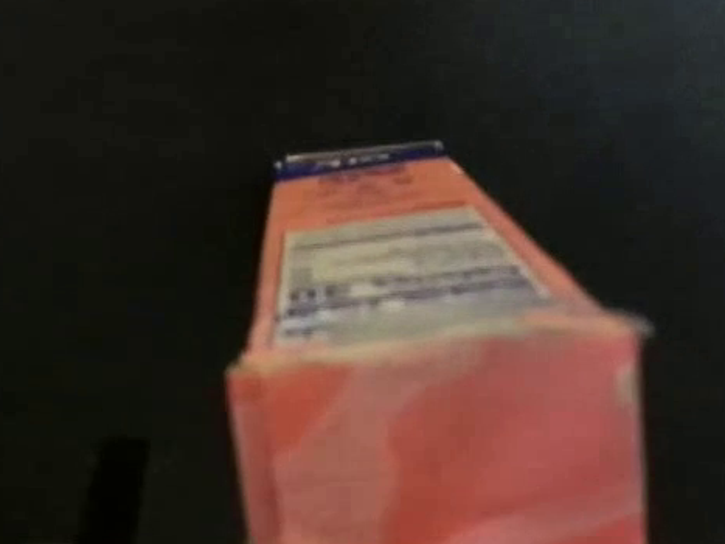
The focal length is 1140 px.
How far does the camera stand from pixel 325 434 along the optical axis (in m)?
0.11

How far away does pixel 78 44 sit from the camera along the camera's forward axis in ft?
0.87

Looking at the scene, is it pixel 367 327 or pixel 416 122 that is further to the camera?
pixel 416 122

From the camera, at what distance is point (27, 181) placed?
0.27 m

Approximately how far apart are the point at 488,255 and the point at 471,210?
0.03 m

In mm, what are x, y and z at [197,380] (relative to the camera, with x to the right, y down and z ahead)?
(-41, 27, 282)

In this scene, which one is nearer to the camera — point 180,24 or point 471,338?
point 471,338

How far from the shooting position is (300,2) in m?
0.27

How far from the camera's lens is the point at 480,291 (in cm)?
12.8

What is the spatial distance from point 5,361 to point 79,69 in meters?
0.07

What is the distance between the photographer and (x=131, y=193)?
0.27 metres

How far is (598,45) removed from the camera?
270mm

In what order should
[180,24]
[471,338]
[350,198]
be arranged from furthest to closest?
[180,24] > [350,198] > [471,338]

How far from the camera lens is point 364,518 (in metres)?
0.12

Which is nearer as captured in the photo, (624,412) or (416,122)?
(624,412)

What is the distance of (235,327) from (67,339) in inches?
1.66

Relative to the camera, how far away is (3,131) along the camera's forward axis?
0.27 meters

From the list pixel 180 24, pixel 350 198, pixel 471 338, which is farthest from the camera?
pixel 180 24

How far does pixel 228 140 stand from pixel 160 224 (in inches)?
1.03

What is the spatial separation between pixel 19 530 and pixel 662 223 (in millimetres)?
179

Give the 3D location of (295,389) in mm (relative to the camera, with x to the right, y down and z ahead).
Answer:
(-7, 12, 113)

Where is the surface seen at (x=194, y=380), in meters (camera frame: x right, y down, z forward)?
(-0.042, 0.027, 0.282)
